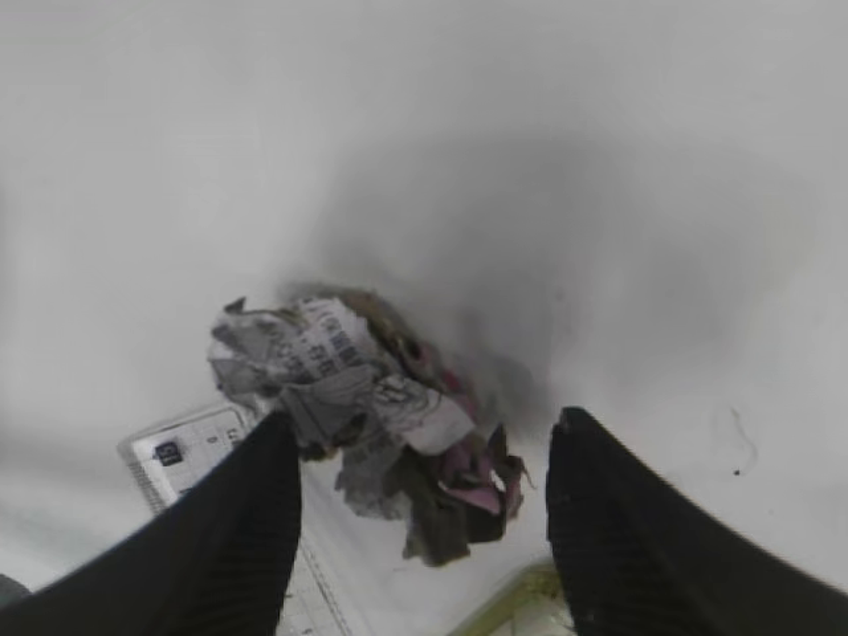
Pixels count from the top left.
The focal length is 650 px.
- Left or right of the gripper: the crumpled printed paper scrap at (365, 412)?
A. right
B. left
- B
